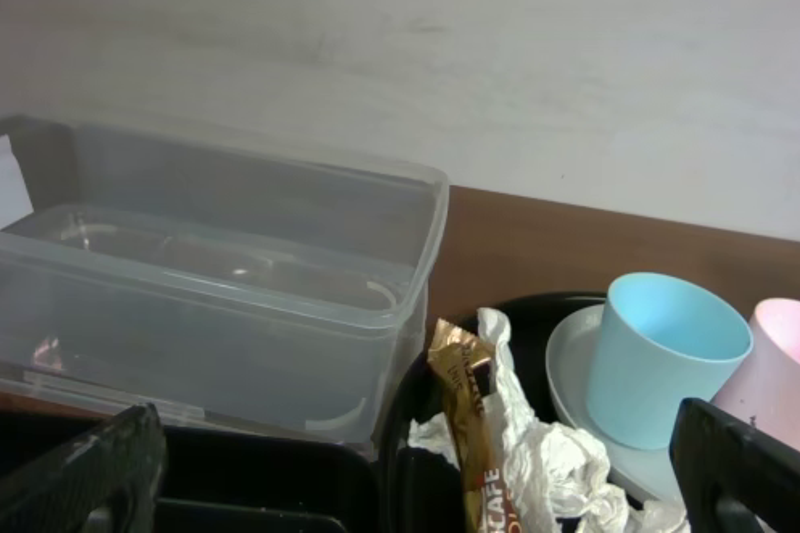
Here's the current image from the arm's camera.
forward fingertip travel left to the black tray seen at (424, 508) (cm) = 10
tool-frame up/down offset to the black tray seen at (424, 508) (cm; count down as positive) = 16
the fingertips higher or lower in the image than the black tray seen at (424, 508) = higher
